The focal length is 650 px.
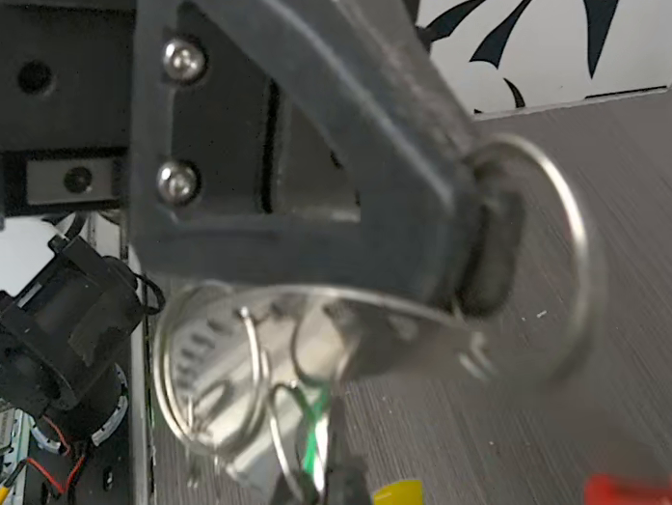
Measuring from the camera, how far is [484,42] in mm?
757

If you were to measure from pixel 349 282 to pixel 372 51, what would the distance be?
2.9 cm

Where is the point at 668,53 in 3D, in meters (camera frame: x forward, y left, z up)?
(0.844, -0.442, 0.250)

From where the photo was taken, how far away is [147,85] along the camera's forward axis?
4.48 inches

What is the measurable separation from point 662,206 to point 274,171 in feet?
2.142

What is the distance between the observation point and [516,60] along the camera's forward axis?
0.788 meters

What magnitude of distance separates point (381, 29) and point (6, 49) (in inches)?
2.77

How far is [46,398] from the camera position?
0.404m

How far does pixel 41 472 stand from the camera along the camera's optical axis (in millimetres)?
438

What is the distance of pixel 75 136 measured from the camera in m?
0.128

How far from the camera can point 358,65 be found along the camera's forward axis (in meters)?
0.082

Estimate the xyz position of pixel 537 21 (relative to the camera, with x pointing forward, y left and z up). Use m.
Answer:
(0.754, -0.242, 0.261)

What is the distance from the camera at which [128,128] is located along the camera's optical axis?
0.431 feet

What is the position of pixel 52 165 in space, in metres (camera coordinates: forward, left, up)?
(0.131, 0.059, 0.017)

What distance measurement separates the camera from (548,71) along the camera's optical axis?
2.676ft

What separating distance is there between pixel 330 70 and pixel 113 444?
0.458m
